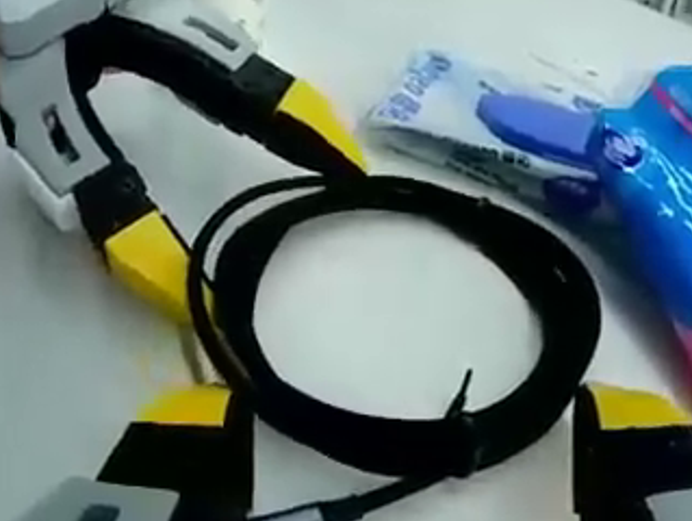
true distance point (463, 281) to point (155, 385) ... 12cm.
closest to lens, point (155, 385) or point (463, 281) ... Point (155, 385).
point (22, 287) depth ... 16cm.
